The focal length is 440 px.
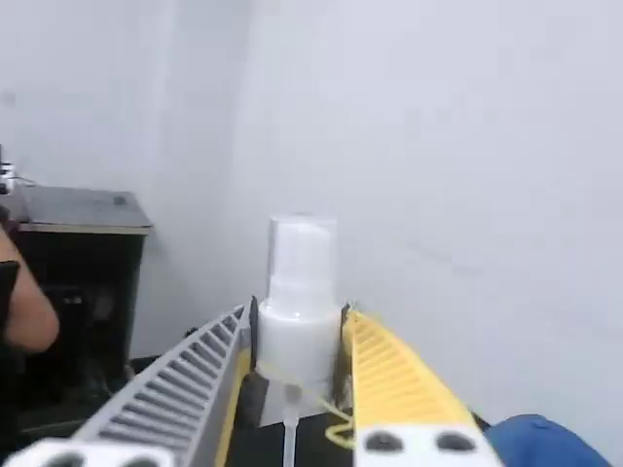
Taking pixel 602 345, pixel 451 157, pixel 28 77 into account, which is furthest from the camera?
pixel 28 77

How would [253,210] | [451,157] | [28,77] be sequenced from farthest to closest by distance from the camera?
[28,77], [253,210], [451,157]

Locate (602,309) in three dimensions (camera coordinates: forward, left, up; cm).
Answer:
(67.2, -45.7, -12.5)

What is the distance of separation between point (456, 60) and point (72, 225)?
1.53 metres

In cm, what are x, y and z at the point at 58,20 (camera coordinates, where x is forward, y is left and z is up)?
(178.2, 97.0, 83.2)

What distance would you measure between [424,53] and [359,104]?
19.3 centimetres

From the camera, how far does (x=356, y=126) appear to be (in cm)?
107.1

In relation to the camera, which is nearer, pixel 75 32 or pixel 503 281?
pixel 503 281

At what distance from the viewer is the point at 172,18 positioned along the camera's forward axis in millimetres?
1839

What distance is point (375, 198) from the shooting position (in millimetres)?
1018

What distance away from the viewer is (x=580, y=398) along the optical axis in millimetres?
691

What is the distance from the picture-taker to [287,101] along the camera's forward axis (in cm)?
128.4

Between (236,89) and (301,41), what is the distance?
1.110ft

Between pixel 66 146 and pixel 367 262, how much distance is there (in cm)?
153.6

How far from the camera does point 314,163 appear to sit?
46.61 inches

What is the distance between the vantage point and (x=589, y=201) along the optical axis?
688 millimetres

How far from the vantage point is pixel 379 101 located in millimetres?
1022

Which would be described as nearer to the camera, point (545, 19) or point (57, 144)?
point (545, 19)

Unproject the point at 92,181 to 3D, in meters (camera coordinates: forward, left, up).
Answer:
(2.002, 0.933, 0.208)

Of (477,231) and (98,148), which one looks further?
(98,148)

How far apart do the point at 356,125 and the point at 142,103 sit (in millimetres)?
1267

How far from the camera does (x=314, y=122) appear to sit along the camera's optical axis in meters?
1.19

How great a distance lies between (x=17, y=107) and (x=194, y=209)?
34.43 inches
